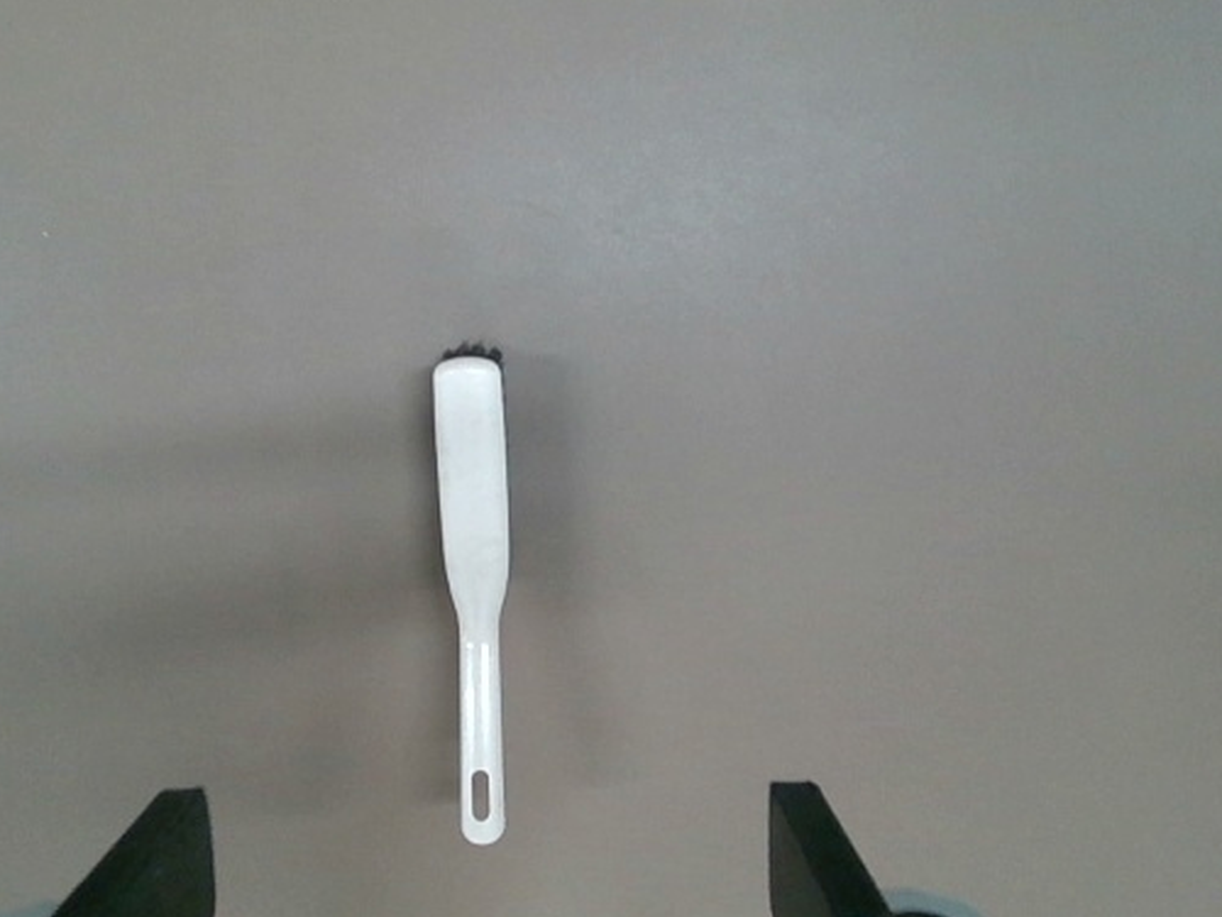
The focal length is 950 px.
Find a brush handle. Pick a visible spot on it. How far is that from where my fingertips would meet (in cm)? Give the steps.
Where the fingertips would meet: at (491, 800), depth: about 16.4 cm
Brush handle: at (480, 649), depth: about 56.6 cm
Forward = object depth - fingertip depth = 56.6 - 16.4 = 40.2 cm
Right of the fingertips: about -3.3 cm
Down from the fingertips: about 5.6 cm
Straight-line distance = sqrt(forward^2 + right^2 + down^2) = sqrt(40.2^2 + (-3.3)^2 + 5.6^2) = 40.7 cm
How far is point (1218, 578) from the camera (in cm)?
62.2
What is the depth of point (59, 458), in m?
0.588
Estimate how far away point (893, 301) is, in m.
0.586
